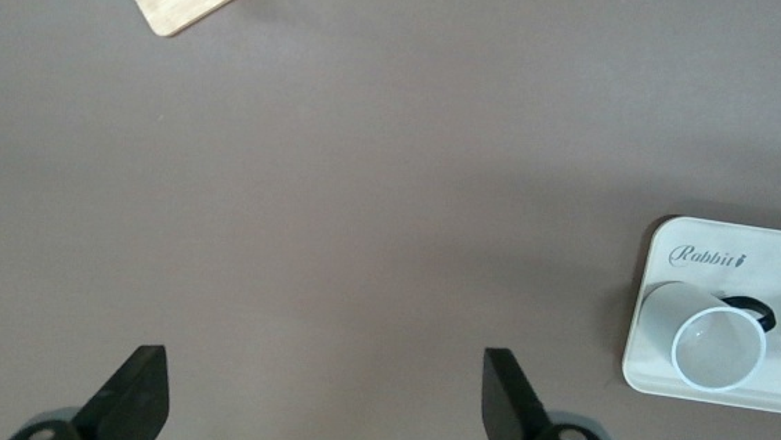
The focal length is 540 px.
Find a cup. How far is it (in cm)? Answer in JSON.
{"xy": [708, 335], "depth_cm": 60.9}
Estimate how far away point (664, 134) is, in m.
0.606
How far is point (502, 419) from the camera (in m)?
0.128
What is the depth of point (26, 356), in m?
0.673
